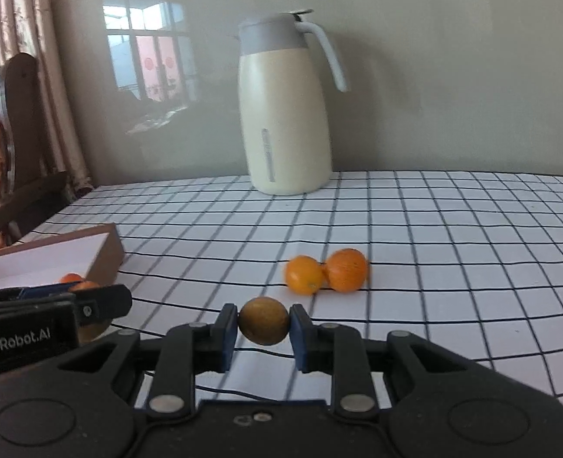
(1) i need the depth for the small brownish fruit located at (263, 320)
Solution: The small brownish fruit located at (263, 320) sits about 0.128 m away.
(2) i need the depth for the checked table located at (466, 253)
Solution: The checked table located at (466, 253) sits about 0.302 m away.
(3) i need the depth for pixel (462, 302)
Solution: Pixel (462, 302) sits about 0.242 m away.
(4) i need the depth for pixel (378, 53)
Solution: Pixel (378, 53) sits about 0.481 m away.
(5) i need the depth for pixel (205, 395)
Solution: Pixel (205, 395) sits about 0.196 m away.
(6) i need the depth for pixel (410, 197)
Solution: Pixel (410, 197) sits about 0.439 m away.
